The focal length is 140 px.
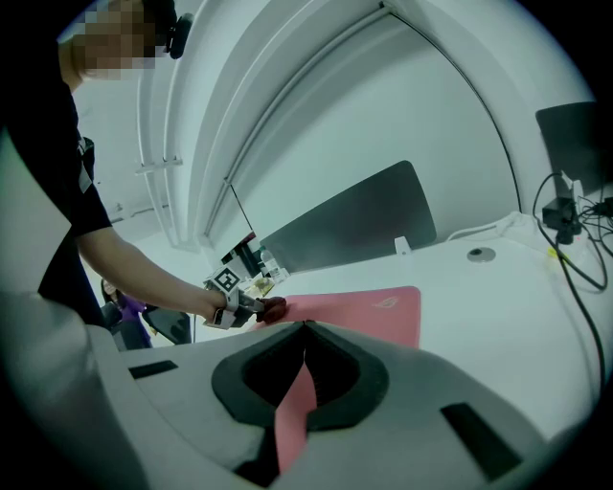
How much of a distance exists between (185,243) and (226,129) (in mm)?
3146

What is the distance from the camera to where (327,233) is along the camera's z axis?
541 mm

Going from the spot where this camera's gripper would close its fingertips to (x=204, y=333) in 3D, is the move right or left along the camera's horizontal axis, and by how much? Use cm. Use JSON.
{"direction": "left", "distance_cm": 48.5}

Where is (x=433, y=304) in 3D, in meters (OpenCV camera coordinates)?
(0.219, 0.098, 0.190)

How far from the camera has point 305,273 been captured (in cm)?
71.7

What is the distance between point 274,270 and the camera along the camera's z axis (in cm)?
76.1

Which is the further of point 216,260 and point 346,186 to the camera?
point 216,260

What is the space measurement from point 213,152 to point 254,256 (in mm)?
1549

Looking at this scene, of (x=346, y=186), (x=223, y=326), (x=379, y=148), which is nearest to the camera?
(x=223, y=326)

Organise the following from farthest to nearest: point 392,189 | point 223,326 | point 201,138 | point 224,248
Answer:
point 224,248
point 201,138
point 392,189
point 223,326

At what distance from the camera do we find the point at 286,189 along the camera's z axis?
3.143 ft

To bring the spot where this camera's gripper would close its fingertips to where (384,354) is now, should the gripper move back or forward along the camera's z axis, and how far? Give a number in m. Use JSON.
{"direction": "back", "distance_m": 0.051}

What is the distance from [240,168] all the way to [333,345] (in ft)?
4.93

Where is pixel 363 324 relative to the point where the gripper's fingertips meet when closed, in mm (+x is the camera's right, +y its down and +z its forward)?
(116, 92, 136)

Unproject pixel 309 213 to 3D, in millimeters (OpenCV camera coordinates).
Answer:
(17, -130, 548)

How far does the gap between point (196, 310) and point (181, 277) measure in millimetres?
3531

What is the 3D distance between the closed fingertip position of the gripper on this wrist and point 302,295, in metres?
0.41

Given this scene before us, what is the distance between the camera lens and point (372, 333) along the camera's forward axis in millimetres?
213

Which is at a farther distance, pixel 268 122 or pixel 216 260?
pixel 216 260

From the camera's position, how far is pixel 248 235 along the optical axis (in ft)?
5.36

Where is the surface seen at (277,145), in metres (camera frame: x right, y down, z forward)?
(-0.190, -0.692, 0.857)

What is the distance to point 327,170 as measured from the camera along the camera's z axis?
72.8cm

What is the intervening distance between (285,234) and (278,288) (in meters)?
0.27

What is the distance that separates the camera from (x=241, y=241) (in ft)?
5.88

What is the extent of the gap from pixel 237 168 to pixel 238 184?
0.497ft

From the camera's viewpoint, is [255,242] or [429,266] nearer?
[429,266]

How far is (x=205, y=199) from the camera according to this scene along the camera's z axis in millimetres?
1603
